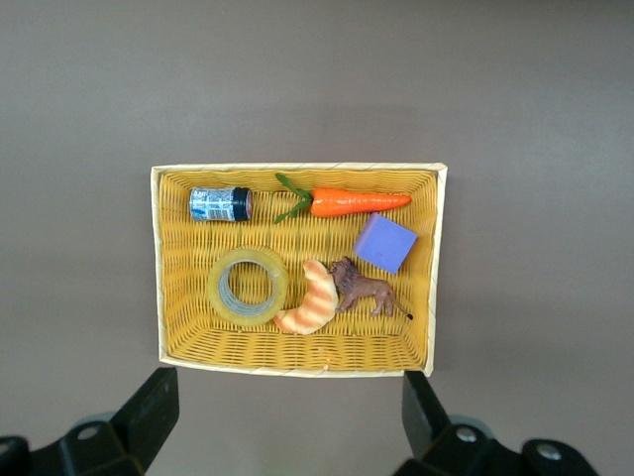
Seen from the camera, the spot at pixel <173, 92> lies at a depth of 556 millimetres.
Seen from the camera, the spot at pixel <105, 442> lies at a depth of 102 millimetres.
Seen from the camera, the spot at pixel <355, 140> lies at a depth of 555 millimetres.
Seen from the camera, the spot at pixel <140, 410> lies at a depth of 118 millimetres.
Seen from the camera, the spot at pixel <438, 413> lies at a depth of 116 millimetres.
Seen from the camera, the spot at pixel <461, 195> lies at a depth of 559 millimetres.
